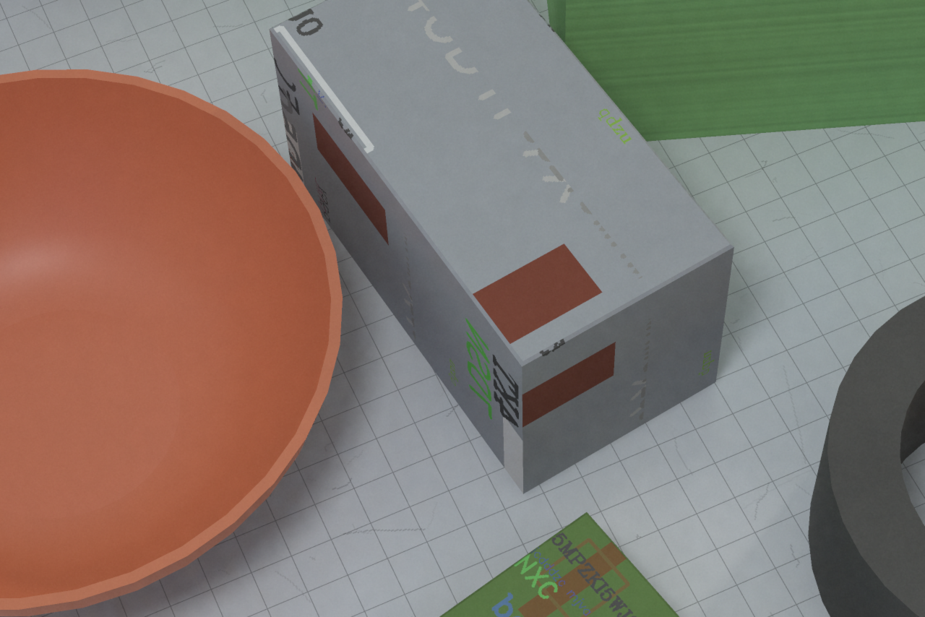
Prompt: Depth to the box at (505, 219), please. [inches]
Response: 23.2

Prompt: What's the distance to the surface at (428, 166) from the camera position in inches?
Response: 23.5

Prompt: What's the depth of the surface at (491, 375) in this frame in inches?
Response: 23.4

